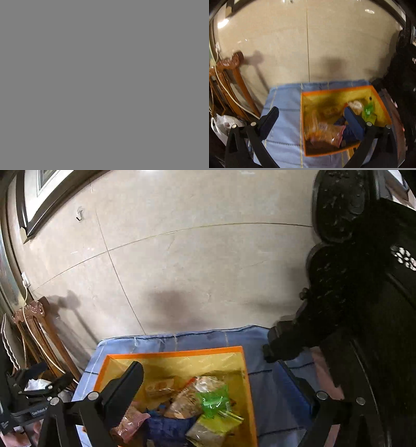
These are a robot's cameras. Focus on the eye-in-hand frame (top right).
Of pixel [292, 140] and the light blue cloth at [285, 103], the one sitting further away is the light blue cloth at [285, 103].
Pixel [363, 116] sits 26.1cm from the camera.
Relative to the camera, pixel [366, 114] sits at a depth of 26.1cm.
